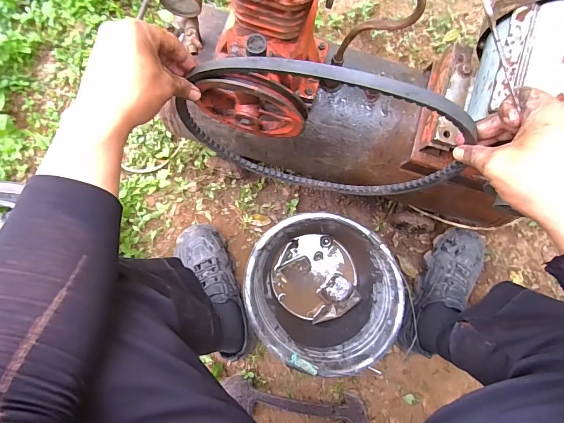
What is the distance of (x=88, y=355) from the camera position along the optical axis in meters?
0.269

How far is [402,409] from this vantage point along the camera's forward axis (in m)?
0.770

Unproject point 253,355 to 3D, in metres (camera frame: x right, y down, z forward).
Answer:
(-0.062, 0.316, 0.762)

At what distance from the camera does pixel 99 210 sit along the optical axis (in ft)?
0.934

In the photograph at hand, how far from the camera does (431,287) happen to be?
73.6cm

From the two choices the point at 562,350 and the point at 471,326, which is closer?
the point at 562,350

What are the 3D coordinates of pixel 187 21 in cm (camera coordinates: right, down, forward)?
(-12.8, -25.8, 46.2)

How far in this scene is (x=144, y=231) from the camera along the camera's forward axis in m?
0.776

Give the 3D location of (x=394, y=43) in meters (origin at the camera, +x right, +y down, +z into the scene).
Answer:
(0.274, -0.412, 0.832)

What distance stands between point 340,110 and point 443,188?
226mm

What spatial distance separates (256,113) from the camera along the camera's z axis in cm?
43.6

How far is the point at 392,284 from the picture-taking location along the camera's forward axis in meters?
0.598

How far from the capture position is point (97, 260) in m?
0.279

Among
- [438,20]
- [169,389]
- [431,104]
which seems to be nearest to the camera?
[431,104]

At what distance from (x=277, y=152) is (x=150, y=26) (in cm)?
30.8

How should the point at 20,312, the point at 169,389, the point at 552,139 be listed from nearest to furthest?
the point at 20,312 → the point at 552,139 → the point at 169,389

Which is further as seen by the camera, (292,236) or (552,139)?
(292,236)

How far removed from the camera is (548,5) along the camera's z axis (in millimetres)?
356

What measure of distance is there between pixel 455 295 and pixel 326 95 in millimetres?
483

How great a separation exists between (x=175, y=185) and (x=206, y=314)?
0.359m

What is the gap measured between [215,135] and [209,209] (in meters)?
0.253

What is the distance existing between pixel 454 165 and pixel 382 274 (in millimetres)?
292
